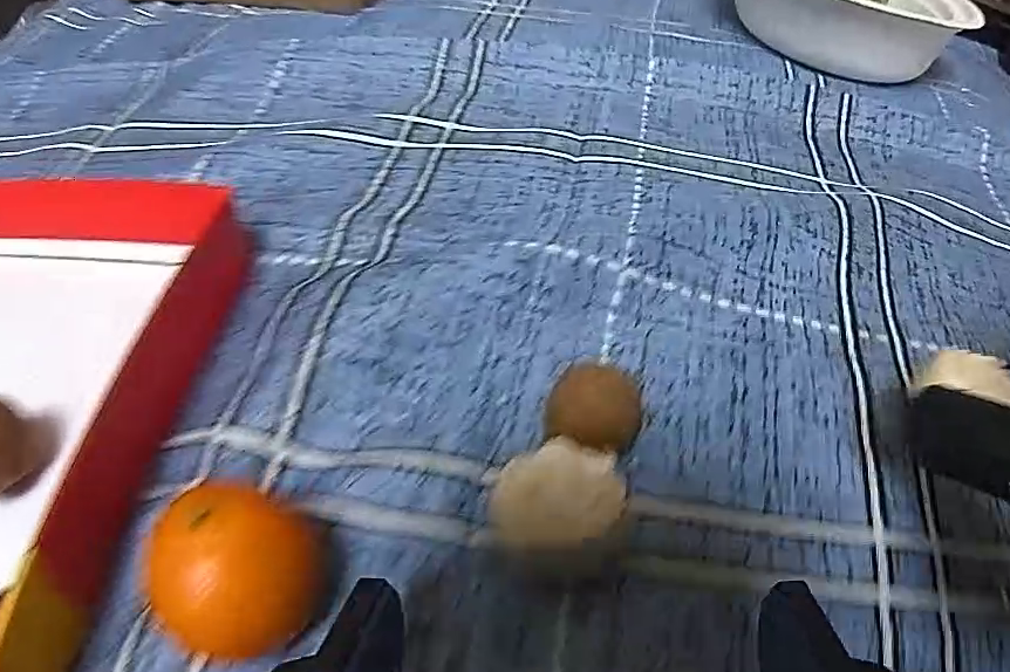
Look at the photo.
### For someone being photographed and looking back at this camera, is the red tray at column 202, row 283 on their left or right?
Right

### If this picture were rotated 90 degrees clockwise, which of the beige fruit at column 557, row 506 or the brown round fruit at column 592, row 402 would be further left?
The beige fruit

